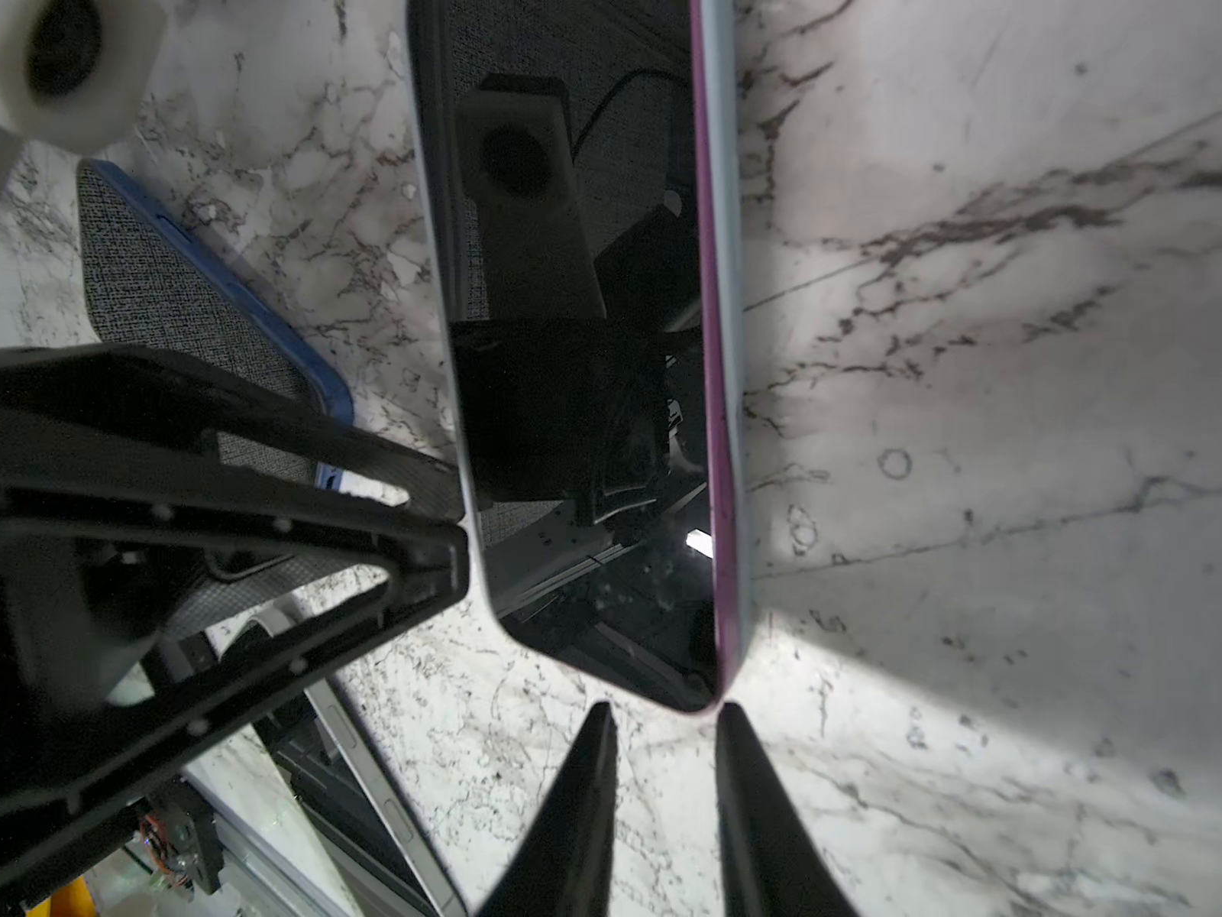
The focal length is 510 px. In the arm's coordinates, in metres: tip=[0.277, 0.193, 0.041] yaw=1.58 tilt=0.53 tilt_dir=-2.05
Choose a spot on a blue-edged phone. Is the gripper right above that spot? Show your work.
Blue-edged phone: at (192, 293)
Where the gripper would land: (695, 682)
Gap right in the image ≈ -0.187 m
Gap up in the image ≈ 0.078 m
Image right, in the arm's axes = (cos(yaw), sin(yaw)) = (cos(1.58), sin(1.58)) = (-0.009, 1.000)
Image up, in the arm's axes = (-sin(yaw), cos(yaw)) = (-1.000, -0.009)
Move = gap right × image right + gap up × image up = -0.187 × (-0.009, 1.000) + 0.078 × (-1.000, -0.009) = (-0.076, -0.188) m
New position = tip + move = (0.277, 0.193) + (-0.076, -0.188) = (0.201, 0.005) m
Distance to move = √((-0.076)² + (-0.188)²) = 0.203 m
Lined up (within 0.02 m)? 0.203 ≥ 0.02, so no
